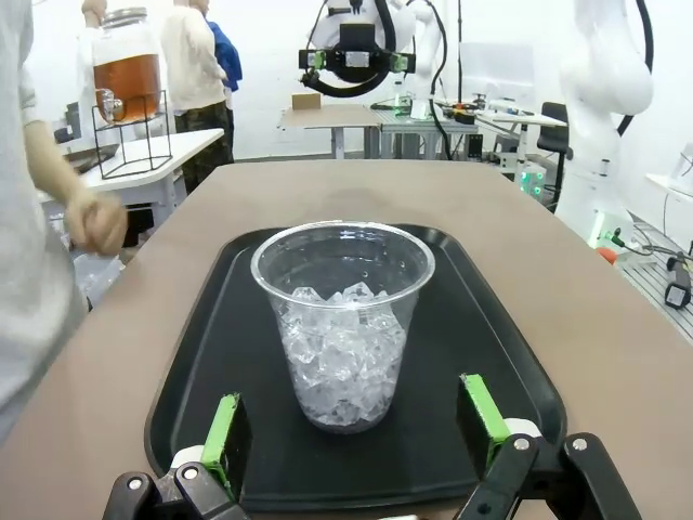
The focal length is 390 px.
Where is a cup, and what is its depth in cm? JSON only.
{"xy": [342, 325], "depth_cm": 18.2}
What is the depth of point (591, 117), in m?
0.614
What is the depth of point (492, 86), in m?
2.221
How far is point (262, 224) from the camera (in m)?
0.510
